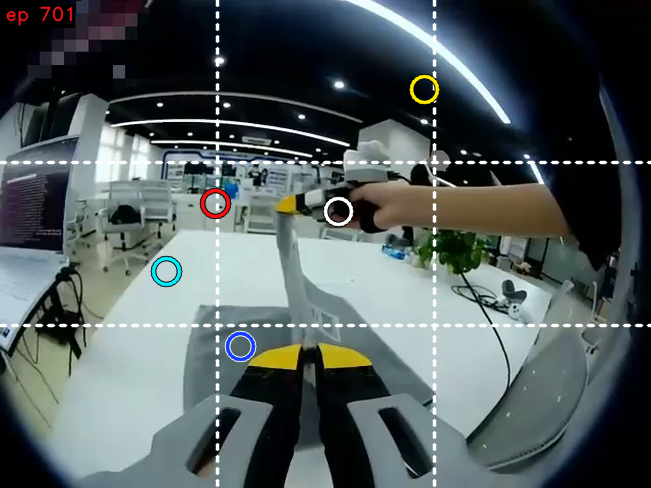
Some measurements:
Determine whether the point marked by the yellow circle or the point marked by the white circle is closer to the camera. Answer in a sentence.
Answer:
The closer one is the point marked by the white circle.
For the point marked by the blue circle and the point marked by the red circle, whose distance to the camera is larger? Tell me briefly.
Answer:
Looks like the point marked by the red circle.
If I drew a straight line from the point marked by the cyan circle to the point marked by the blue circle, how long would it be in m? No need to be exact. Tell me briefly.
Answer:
Roughly 0.4m in a straight line.
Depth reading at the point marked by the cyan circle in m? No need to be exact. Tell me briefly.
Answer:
About 0.5m from the camera.
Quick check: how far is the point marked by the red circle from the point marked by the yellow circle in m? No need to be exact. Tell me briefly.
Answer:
About 3.4m.
